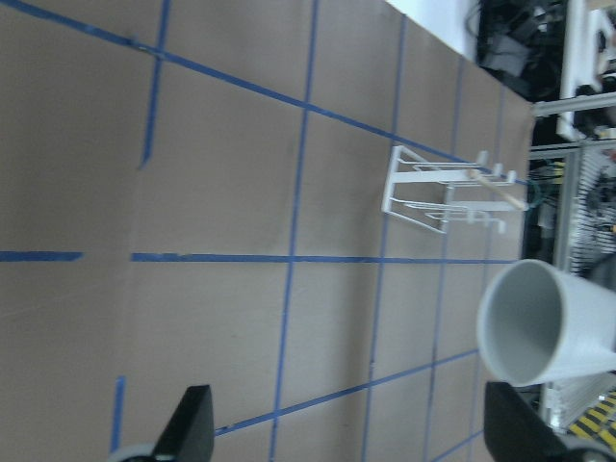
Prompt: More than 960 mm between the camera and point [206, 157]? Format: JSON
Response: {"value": false}

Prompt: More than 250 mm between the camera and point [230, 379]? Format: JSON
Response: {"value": true}

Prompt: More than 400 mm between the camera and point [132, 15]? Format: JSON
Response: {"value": true}

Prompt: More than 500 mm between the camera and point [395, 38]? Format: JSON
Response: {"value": true}

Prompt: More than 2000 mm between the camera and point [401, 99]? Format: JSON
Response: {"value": false}

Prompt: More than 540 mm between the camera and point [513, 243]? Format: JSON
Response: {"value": true}

